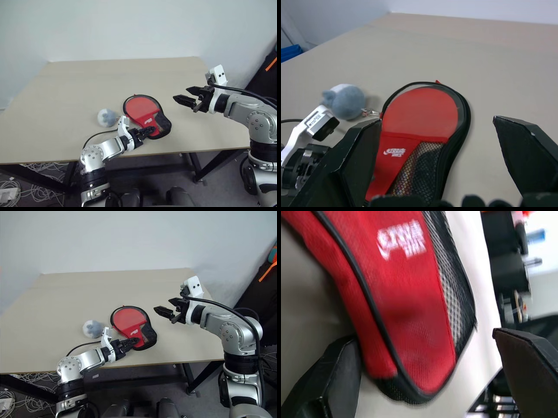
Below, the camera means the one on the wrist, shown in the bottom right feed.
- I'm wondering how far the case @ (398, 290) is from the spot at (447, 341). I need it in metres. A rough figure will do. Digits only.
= 0.05
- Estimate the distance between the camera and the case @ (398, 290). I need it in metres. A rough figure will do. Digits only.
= 0.10
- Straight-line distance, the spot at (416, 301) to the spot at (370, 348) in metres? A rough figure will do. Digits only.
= 0.04
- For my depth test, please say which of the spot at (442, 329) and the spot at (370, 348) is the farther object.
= spot at (442, 329)
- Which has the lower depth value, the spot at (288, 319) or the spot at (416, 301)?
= spot at (288, 319)
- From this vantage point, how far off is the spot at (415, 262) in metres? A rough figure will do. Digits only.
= 0.12
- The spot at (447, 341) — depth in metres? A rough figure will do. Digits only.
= 0.14
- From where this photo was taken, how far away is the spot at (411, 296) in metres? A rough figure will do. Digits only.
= 0.11
